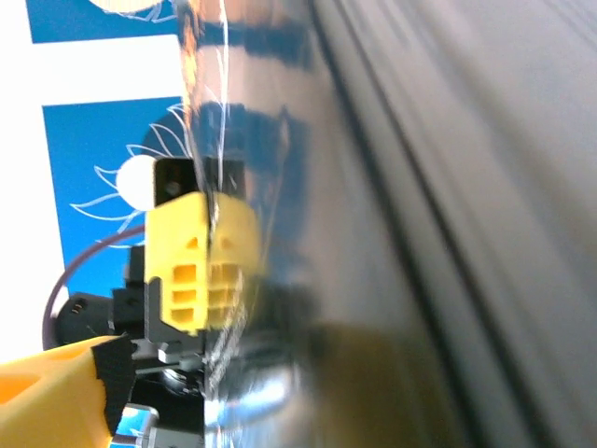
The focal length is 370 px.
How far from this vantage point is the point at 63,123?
2.153ft

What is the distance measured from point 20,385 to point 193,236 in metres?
0.082

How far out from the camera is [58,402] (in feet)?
0.216

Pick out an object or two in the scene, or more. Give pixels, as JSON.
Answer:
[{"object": "glossy cover", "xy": [420, 187]}]

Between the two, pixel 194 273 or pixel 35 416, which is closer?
pixel 35 416

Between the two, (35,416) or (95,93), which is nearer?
(35,416)

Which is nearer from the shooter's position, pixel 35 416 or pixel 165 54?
pixel 35 416

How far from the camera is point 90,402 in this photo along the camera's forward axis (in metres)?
0.075

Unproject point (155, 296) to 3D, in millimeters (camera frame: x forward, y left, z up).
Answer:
(154, 59, -30)

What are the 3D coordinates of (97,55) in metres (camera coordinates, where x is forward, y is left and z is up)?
(0.645, 0.354, 0.299)

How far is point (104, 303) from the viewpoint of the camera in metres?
0.257

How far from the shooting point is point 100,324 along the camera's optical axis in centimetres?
24.8

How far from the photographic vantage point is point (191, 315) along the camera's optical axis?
167 millimetres

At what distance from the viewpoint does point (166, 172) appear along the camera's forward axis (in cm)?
23.4

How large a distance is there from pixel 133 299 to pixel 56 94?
2.061 ft

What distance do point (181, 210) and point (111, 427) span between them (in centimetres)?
8.9

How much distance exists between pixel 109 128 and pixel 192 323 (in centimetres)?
61.6

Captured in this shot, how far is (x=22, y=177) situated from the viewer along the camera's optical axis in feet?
2.178
